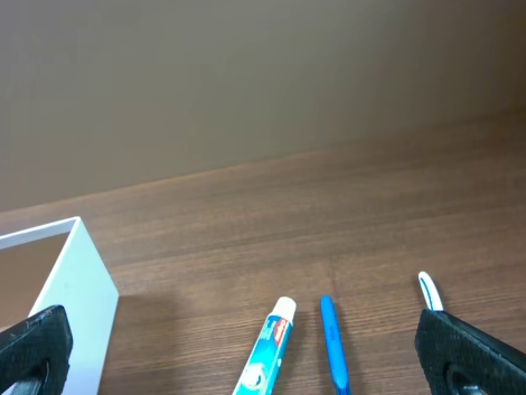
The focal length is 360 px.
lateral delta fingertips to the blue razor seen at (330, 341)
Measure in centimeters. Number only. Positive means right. +5.7
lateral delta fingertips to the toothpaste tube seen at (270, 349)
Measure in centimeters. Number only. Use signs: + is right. +1.2
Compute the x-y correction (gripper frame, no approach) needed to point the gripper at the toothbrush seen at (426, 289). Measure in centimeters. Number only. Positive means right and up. (+14.6, -12.9)
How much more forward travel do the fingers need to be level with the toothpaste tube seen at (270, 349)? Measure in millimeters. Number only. 126
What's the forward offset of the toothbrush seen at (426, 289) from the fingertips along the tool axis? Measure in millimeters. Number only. 172
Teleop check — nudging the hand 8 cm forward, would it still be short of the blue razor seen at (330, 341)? yes
